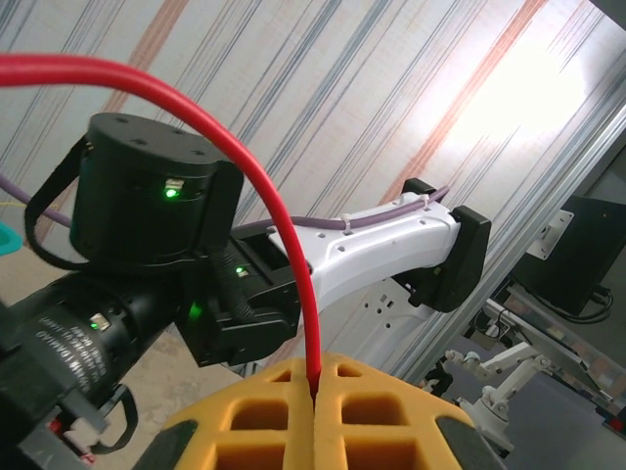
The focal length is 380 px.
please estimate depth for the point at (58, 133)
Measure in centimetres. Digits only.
69.1

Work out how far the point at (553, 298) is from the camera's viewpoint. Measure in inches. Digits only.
29.9

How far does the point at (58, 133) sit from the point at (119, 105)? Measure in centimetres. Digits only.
12.6

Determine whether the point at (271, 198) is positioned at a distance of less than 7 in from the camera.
yep

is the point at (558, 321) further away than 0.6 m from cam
yep

